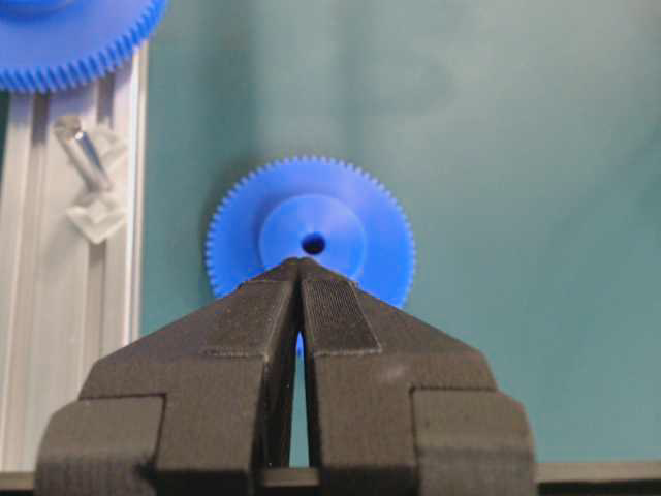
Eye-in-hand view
Query: what depth is the spot at pixel <140, 458> at
(in centimetres)
Result: 7.6 centimeters.
Query: What's the distance from my viewpoint to the spot at pixel <482, 279>? (in centimetres)
Result: 34.1 centimeters.
Query: The spot at pixel <410, 97> vs the spot at pixel <252, 231>: is the first one farther from the camera? Return a boolean.
Result: True
Query: Please determine whether the spot at pixel <221, 359> is closer to the camera than the spot at pixel <279, 47>. Return a boolean.
Result: True
Query: how far is it the spot at pixel <279, 47> to the spot at pixel <482, 279>
(in centimetres)
Result: 17.3 centimeters.
Query: In this picture, how far from the camera is the spot at pixel <545, 322>? (in centimetres)
Result: 33.6 centimeters.
Query: Taking depth into account, what's the distance between the spot at pixel <410, 97> and the spot at pixel <221, 359>? (in centimetres)
Result: 29.8 centimeters.
